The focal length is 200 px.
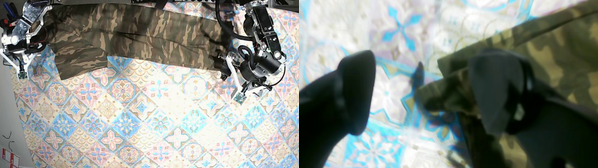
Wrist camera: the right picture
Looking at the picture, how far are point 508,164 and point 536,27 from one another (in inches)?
6.48

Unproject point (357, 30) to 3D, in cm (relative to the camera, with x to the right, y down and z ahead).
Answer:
(-11.7, -6.9, 24.6)

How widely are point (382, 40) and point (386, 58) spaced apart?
23mm

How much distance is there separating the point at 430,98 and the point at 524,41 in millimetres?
123

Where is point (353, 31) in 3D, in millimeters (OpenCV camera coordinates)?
(-123, -68, 247)

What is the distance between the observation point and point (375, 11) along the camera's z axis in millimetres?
240

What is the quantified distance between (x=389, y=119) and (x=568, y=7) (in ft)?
0.818

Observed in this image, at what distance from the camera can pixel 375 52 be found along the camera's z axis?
9.82 inches

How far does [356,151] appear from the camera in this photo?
278 millimetres

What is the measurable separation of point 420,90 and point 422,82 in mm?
11

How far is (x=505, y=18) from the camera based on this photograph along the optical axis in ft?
0.746

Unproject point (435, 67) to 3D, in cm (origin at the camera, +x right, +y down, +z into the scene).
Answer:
(-1.7, -2.0, 24.6)

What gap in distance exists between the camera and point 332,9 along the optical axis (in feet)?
0.802

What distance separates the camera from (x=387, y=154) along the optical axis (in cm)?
27.4

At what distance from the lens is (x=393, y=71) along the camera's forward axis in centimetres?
25.2

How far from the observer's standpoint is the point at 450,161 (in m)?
0.268

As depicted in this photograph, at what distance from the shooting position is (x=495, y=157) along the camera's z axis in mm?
254

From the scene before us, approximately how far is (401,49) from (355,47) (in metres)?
0.063
